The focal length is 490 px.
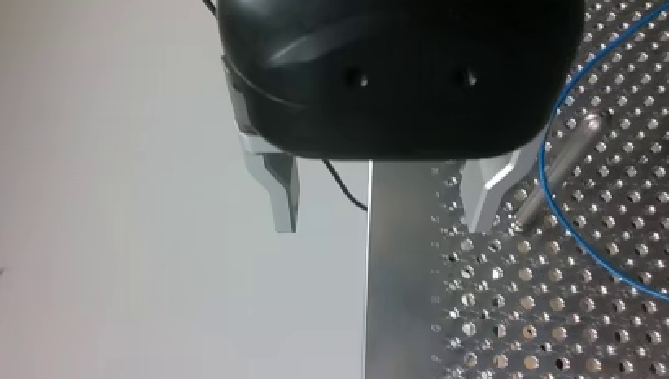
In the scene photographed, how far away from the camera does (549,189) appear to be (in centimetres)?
28.4

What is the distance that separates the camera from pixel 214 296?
3.305ft

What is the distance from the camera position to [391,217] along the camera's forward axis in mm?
378

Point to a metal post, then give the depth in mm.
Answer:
(555, 165), 270 mm

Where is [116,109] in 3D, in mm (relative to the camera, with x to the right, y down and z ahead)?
(-517, -189, 1195)

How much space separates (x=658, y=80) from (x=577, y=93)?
2.48 inches

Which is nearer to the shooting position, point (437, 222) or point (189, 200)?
point (437, 222)

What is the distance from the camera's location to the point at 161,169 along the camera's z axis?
1.124 meters

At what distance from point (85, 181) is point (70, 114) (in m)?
0.186

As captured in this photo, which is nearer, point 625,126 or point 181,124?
point 625,126

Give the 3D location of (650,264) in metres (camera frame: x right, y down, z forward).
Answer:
(0.221, 0.052, 0.342)

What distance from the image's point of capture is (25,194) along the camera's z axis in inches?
45.03

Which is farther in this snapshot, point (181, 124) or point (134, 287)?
point (181, 124)

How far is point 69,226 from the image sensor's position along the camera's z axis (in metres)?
1.103

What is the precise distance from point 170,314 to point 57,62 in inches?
28.47

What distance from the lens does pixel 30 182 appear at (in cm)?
115.2

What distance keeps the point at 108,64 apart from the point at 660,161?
122.2cm

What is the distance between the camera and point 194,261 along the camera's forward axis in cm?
104.0
